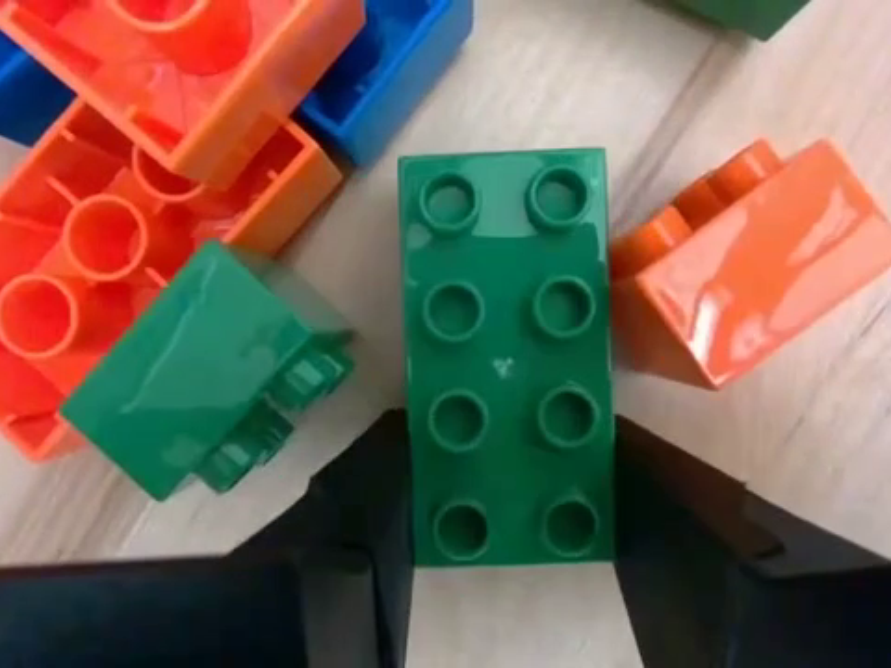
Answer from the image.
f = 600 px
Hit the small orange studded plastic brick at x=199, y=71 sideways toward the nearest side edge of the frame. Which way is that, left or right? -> Left
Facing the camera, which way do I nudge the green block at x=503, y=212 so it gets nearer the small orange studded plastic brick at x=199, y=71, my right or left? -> Right
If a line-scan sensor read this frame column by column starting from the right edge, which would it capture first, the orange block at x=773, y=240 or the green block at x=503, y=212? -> The orange block
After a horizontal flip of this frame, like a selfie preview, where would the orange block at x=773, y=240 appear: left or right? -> Left
